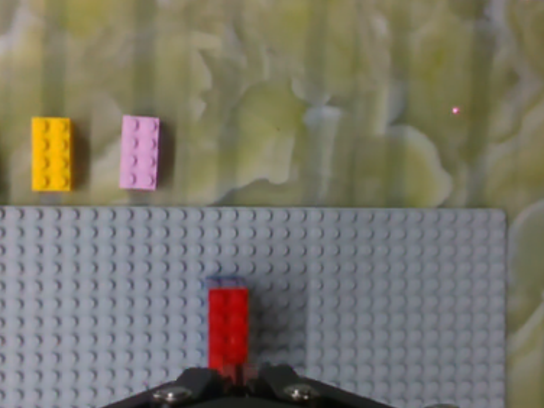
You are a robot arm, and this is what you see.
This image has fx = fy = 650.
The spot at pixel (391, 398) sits 12 inches from the camera.
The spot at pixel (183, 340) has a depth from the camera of 12 inches.
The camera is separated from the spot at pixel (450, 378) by 12 inches.
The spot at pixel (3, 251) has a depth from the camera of 11 inches.
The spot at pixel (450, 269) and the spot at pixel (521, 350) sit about 2 inches from each other.
